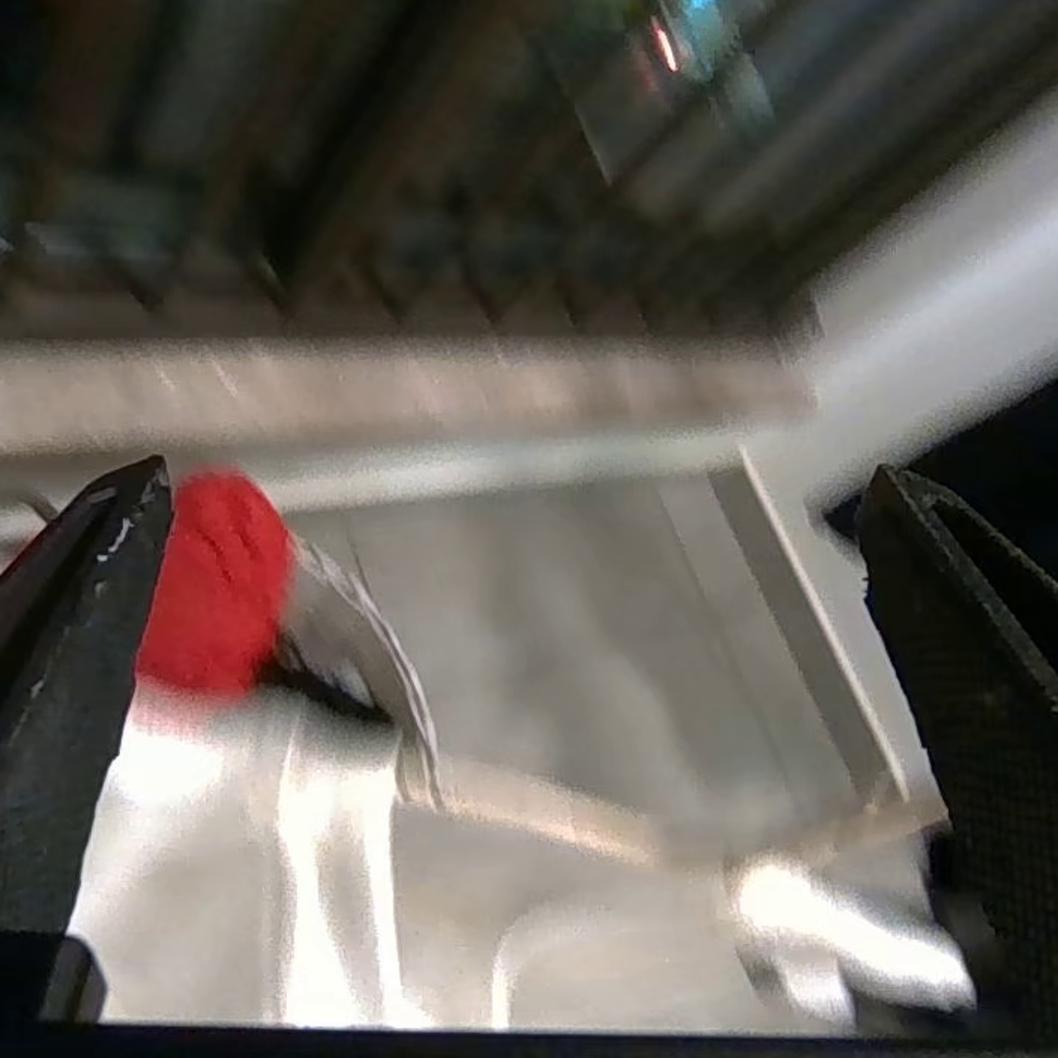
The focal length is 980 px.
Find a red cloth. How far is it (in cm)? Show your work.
Pixel: (207, 647)
Edge pixels: (198, 690), (244, 478)
Apparent span = √((244 − 198)² + (690 − 478)²) = 217 px
Physical span ≈ 16.5 cm
Depth = focal length × physical span / apparent span = 980 × 16.5 / 217 = 74.5 cm
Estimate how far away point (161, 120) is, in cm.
72.8
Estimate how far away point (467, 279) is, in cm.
102.1
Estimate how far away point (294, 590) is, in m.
0.831
